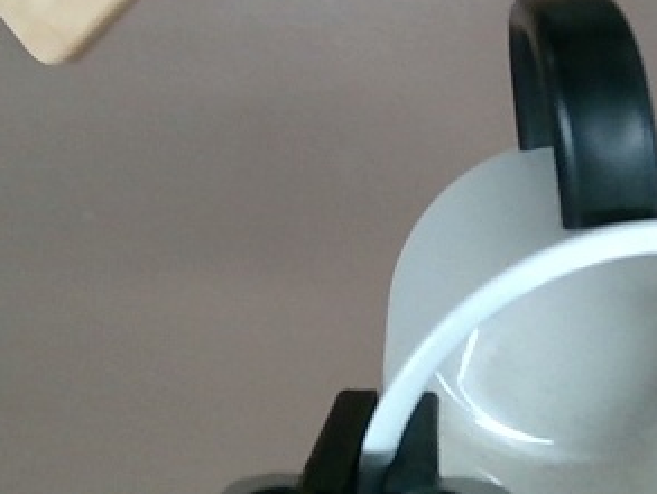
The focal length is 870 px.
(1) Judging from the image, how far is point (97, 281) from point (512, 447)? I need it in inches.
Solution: 14.9
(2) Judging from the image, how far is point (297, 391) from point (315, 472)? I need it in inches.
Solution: 15.2
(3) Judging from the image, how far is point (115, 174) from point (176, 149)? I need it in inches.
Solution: 1.7
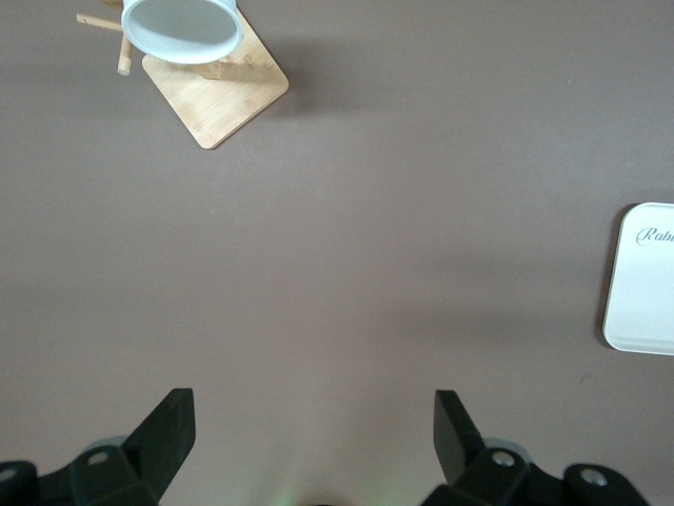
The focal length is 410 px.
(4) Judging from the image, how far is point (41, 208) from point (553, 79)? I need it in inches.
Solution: 31.2
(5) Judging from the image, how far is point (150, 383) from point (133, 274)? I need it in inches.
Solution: 7.2
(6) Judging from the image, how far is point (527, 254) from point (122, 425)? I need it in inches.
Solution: 28.0
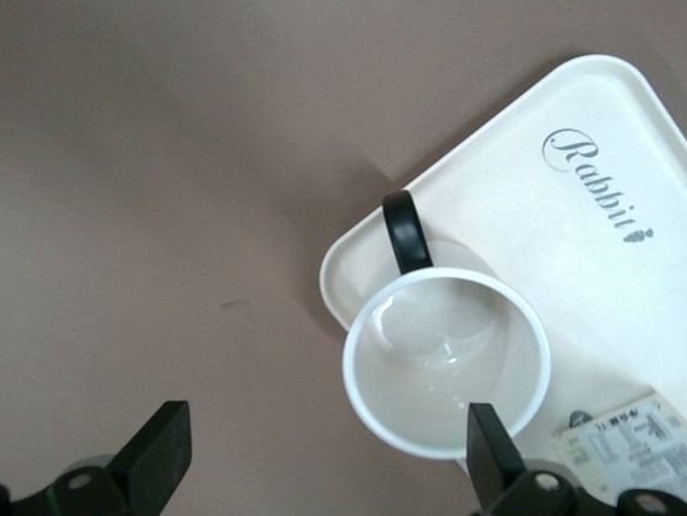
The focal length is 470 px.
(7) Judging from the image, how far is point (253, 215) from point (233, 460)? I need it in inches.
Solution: 7.1
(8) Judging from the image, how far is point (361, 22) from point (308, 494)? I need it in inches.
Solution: 12.5
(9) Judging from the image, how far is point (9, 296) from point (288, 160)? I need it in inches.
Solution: 8.6
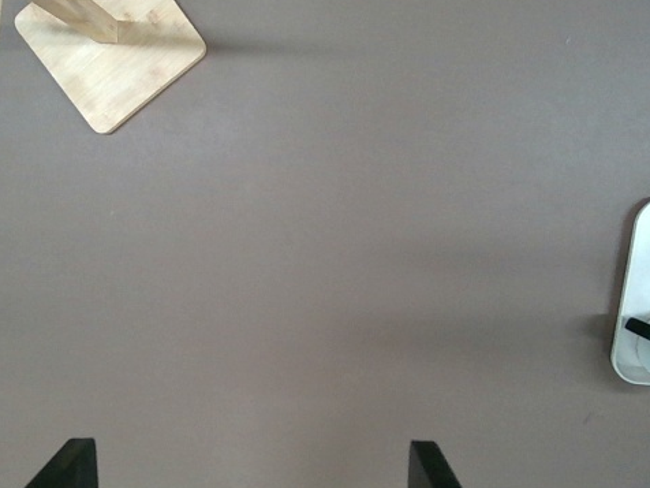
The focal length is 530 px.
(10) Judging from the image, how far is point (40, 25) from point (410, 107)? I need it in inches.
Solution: 16.6
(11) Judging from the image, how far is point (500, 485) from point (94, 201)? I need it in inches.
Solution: 24.0
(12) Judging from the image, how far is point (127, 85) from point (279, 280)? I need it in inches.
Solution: 11.1
